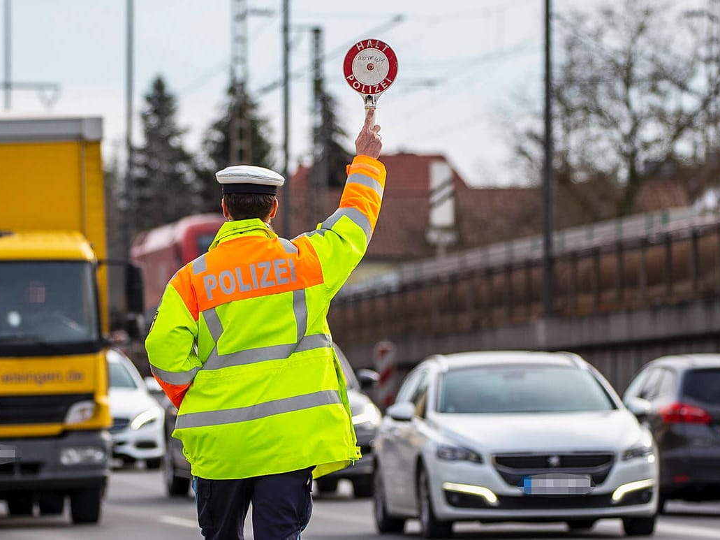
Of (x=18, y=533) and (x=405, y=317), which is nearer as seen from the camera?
(x=18, y=533)

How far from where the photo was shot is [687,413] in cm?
1786

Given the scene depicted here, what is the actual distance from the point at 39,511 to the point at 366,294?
3202cm

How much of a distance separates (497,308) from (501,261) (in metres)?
12.1

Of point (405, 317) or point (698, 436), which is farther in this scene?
point (405, 317)

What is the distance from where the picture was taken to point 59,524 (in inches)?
697

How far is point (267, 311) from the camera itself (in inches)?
249

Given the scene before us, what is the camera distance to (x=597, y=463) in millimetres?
14529

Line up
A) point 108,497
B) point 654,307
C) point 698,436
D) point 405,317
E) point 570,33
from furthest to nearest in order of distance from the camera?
1. point 570,33
2. point 405,317
3. point 654,307
4. point 108,497
5. point 698,436

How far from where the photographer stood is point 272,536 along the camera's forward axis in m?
6.20

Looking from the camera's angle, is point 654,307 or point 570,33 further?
point 570,33

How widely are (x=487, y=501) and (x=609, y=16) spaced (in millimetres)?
45793

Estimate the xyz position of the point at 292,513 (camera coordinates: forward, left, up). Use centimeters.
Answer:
(624, 21, -76)

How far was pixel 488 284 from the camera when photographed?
42.8 meters

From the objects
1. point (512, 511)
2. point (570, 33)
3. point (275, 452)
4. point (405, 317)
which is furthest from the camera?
point (570, 33)

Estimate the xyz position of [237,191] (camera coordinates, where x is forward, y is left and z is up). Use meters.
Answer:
(6.46, 0.40, 0.25)

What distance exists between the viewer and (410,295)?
47891 mm

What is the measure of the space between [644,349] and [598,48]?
24.5 metres

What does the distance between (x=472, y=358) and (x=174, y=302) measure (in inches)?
404

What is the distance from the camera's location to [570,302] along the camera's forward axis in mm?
38485

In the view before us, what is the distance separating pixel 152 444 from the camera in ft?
98.6

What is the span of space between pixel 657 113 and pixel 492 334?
18.6 m

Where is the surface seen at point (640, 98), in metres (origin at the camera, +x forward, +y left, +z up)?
(58.68, -8.27, 5.08)
